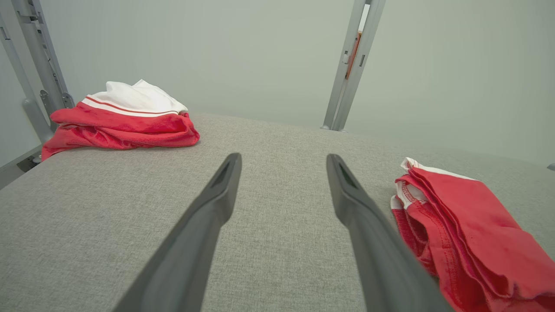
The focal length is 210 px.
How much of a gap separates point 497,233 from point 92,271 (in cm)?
36.9

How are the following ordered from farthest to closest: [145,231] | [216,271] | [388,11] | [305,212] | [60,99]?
1. [60,99]
2. [388,11]
3. [305,212]
4. [145,231]
5. [216,271]

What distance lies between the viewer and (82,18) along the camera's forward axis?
64.0 cm

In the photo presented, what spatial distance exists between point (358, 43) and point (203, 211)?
2.356ft

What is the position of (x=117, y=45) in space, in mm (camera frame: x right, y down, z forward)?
(-526, -342, 680)

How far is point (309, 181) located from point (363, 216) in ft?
0.749

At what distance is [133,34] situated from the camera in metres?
0.661

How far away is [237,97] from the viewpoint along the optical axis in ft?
2.472

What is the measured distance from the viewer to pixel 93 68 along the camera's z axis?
0.722m

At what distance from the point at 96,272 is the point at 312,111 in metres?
0.700

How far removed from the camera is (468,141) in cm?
78.1

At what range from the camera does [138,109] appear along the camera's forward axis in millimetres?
351

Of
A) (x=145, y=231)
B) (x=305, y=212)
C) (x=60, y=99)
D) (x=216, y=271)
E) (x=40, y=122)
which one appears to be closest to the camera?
(x=216, y=271)

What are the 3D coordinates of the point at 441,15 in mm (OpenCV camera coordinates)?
(472, -382, 583)

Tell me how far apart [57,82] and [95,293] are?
0.939m

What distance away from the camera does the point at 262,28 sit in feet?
2.092

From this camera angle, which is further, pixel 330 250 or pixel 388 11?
pixel 388 11

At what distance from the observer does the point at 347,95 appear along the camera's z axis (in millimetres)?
724

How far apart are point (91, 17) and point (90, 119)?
22.66 inches

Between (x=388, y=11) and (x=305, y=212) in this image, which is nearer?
(x=305, y=212)

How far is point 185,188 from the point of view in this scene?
264mm

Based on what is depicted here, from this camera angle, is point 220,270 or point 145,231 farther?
point 145,231

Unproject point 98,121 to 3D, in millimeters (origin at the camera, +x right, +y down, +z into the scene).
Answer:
(-275, -42, 319)
